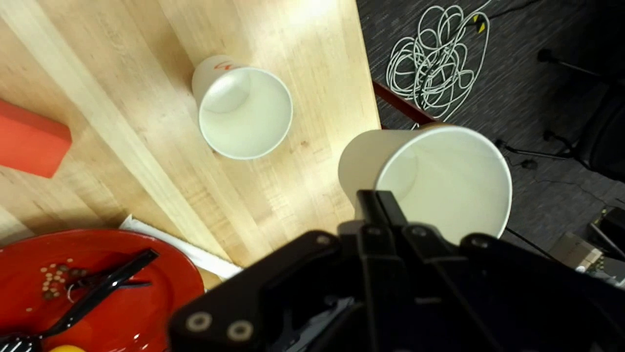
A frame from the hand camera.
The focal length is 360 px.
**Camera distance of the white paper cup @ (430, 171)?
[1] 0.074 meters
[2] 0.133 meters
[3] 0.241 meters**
3

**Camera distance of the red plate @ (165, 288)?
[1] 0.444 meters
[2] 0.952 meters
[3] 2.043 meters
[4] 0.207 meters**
1

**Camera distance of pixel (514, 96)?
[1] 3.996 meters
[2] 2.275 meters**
2

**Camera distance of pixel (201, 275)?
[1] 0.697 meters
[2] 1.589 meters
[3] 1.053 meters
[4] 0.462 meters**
4

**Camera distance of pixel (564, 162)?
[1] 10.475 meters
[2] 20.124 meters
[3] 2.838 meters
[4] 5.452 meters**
3

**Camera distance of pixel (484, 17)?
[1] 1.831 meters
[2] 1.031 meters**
1

